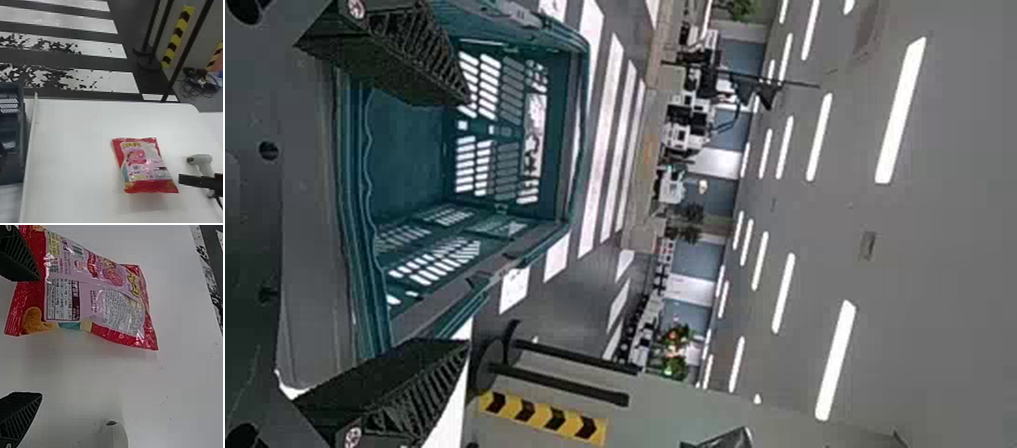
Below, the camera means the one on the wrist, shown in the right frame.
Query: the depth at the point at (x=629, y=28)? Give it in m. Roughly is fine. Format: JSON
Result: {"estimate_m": 4.44}
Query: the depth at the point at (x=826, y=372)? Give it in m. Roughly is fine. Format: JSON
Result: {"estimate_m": 4.01}
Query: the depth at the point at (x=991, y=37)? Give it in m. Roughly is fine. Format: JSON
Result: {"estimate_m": 2.58}
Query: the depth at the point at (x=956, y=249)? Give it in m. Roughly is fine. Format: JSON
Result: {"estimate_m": 2.53}
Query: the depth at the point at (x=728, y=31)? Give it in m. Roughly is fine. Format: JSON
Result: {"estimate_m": 13.19}
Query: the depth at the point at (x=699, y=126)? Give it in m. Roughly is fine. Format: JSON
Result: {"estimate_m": 9.42}
